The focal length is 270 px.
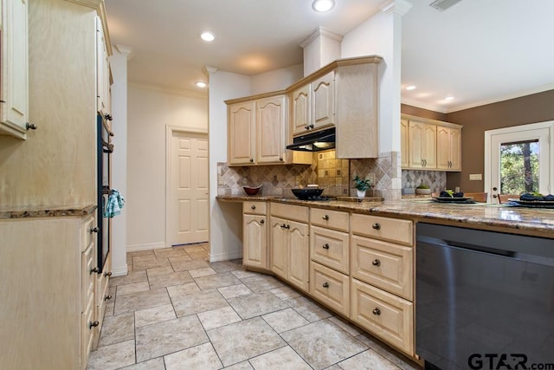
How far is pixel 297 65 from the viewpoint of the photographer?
144 inches

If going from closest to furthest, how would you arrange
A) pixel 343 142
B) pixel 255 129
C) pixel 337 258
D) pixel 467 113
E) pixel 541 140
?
pixel 337 258
pixel 343 142
pixel 255 129
pixel 541 140
pixel 467 113

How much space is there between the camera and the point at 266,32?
290cm

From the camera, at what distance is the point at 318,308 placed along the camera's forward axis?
2238 millimetres

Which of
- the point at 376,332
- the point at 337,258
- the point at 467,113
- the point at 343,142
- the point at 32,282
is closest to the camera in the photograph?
the point at 32,282

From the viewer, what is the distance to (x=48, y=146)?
1600mm

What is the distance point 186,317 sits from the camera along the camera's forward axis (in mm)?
2102

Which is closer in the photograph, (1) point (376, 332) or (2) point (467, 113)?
(1) point (376, 332)

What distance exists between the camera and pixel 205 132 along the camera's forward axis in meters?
4.73

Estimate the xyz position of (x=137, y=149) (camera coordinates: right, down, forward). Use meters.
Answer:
(-2.21, -0.56, 4.21)

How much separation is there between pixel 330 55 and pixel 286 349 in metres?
2.75

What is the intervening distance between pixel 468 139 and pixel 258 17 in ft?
16.2

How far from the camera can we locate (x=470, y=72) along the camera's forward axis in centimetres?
398

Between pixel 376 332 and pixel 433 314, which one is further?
pixel 376 332

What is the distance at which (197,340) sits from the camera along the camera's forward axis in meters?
1.79

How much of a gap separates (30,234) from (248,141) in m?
2.55

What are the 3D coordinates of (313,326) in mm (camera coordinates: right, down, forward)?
(271, 1041, 1964)

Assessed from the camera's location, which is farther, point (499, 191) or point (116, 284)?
point (499, 191)

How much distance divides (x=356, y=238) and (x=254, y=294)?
1.24 meters

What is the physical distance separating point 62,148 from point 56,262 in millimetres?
710

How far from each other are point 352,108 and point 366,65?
403 millimetres

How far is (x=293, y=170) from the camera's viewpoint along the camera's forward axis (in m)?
3.61

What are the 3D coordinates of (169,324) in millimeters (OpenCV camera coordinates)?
(-810, 1047, 2000)
